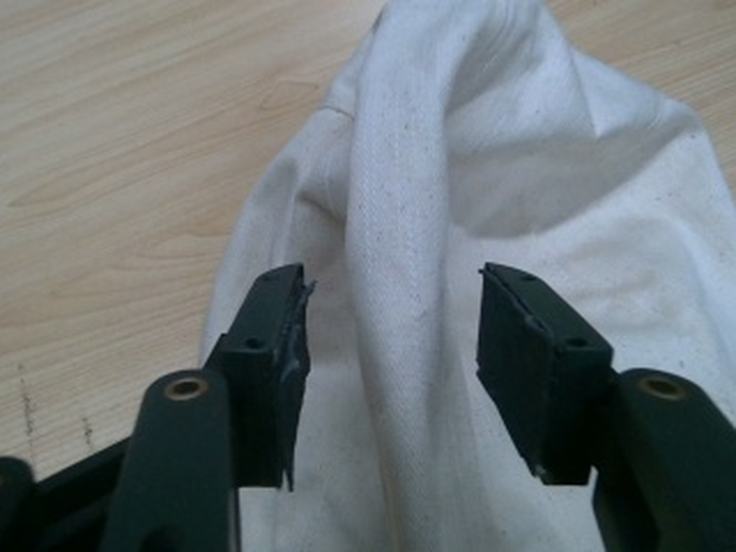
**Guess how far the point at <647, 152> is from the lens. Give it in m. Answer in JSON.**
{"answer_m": 0.202}

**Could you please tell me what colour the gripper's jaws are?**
Black

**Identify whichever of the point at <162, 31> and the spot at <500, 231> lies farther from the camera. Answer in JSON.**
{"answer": "point at <162, 31>"}

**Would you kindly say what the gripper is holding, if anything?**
Nothing; its jaws are open

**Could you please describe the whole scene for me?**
A piece of off-white fabric lies on a light wood-grain surface, with a raised fold running along it. Two open gripper jaws are positioned on either side of the fold. A few small dark marks are visible on the surface at the left.

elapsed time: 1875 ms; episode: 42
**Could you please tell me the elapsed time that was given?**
1875 ms

